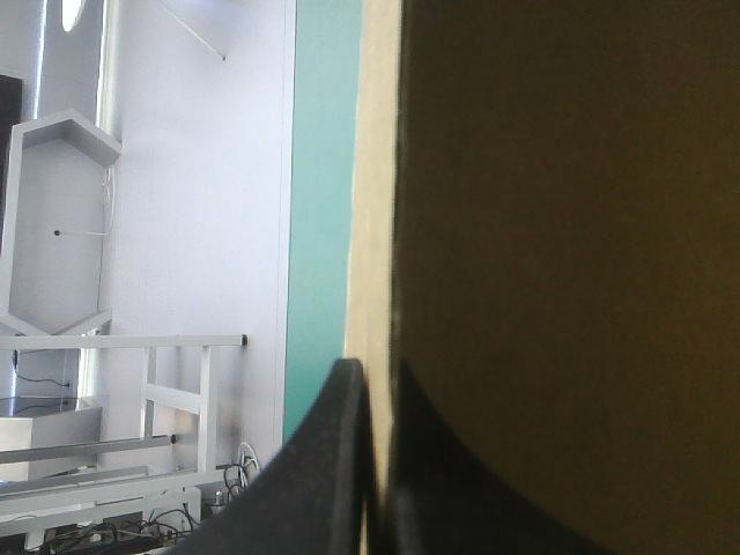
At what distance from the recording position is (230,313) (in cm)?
285.6

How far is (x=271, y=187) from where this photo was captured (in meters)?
2.585

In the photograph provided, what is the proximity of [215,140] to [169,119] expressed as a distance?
2.884 ft

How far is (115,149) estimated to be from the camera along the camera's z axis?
5.036m

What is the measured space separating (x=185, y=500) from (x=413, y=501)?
9.959 feet

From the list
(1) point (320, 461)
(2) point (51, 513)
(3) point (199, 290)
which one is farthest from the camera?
(3) point (199, 290)

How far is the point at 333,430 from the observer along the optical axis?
8.7 cm

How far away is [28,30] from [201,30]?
260.8cm

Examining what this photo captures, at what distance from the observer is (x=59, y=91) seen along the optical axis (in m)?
5.194

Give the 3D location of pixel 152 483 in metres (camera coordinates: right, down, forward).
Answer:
(-0.933, 1.034, 2.537)

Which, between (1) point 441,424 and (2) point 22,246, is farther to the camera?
(2) point 22,246

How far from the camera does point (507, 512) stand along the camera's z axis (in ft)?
0.214

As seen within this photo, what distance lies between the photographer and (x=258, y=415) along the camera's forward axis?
2.519 m

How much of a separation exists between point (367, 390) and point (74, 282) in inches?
222.72

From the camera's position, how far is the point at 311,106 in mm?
552

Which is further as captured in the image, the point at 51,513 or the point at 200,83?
the point at 200,83

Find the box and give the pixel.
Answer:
[555, 230]

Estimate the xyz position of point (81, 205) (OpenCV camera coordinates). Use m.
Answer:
(-2.533, -0.394, 5.162)
